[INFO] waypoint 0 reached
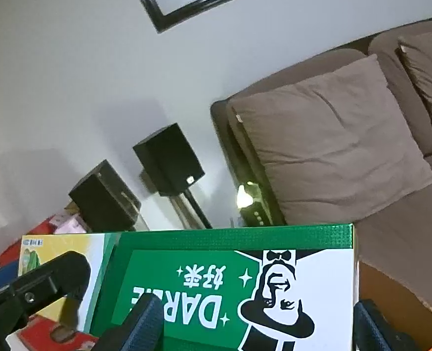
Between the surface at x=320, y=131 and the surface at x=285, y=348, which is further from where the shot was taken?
the surface at x=320, y=131
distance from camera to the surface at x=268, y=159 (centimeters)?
around 94.7 centimetres
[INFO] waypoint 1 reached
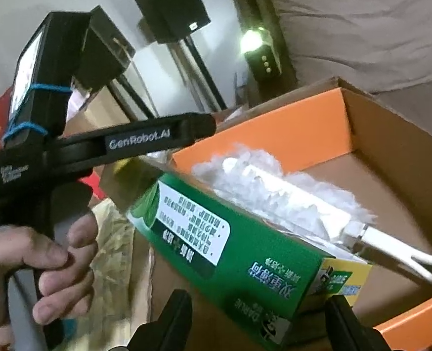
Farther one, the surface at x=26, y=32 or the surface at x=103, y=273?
the surface at x=26, y=32
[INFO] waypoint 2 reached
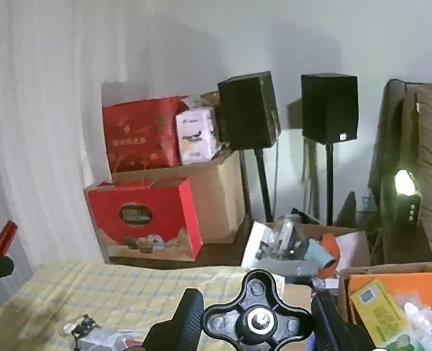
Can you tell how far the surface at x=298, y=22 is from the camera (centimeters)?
around 103.1 centimetres
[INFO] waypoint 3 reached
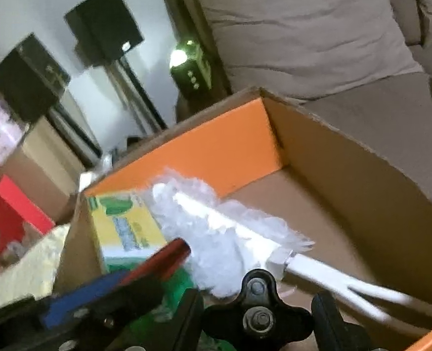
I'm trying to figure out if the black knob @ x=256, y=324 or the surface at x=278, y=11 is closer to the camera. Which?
the black knob @ x=256, y=324
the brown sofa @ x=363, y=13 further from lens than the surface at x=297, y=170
yes
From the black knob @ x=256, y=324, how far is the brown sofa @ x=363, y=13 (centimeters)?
around 86.2 centimetres
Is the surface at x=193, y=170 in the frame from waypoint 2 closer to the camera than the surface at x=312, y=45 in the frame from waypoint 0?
yes
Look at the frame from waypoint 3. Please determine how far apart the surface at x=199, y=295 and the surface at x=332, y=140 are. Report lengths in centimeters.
around 17.0 centimetres
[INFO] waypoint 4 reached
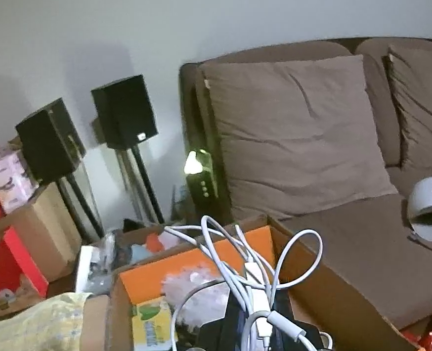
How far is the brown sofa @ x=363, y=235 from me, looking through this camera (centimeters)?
around 70.7 centimetres
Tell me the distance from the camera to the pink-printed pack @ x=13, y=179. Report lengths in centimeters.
around 80.2 centimetres
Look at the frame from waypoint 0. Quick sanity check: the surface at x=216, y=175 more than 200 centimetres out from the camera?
no
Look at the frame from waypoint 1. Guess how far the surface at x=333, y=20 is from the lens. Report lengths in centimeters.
around 68.0 centimetres
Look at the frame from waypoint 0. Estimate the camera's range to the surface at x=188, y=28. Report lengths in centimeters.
around 113.7 centimetres
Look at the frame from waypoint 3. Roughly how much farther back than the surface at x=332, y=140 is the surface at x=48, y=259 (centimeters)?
around 15.4 centimetres
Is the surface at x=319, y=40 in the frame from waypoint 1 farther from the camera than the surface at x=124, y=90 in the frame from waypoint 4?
no
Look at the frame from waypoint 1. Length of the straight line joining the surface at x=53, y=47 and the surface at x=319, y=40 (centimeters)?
around 71.6 centimetres
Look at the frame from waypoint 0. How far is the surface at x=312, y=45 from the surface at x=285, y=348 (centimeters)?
around 128.4 centimetres
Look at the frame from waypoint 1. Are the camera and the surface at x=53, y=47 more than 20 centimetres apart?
no
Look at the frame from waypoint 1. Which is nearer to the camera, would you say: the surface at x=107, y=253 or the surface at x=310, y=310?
the surface at x=310, y=310
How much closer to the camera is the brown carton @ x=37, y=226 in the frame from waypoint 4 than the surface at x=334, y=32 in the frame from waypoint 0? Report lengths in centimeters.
33.4 centimetres
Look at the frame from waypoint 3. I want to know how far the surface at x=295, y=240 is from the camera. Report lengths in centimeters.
around 24.0 centimetres
